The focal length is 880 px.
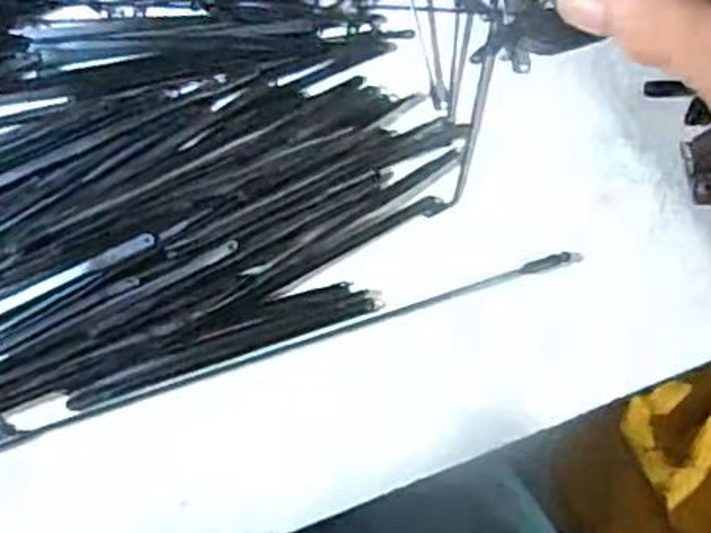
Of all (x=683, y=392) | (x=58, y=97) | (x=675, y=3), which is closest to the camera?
(x=675, y=3)

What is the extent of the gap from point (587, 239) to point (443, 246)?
5.1 centimetres

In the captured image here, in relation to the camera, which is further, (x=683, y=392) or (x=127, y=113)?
(x=683, y=392)

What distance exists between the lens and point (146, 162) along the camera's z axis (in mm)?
272

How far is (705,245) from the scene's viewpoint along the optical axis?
0.301m

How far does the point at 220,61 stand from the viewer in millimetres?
278

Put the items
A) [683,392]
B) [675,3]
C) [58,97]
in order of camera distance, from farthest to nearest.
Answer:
[683,392] → [58,97] → [675,3]

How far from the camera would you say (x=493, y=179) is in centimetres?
29.3

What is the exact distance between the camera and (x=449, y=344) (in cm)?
29.1

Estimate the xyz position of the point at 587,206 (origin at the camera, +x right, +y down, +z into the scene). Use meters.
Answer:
(0.080, -0.021, 0.297)

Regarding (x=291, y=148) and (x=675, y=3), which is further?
(x=291, y=148)

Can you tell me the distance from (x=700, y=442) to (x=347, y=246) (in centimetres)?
59.1

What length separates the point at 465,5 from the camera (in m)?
0.292

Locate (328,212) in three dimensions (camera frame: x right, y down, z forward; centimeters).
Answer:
(-0.9, -1.8, 28.5)

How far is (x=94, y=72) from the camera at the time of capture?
0.274 metres

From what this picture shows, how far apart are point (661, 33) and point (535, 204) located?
0.095 m

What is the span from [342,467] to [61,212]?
0.388ft

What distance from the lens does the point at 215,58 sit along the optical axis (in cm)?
27.8

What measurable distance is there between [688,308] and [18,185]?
0.222m

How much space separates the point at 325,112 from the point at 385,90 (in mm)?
21

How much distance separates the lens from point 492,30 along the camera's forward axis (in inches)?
11.55

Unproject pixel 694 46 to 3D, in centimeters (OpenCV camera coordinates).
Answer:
(8.0, -5.2, 20.3)

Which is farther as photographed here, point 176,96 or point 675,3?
point 176,96
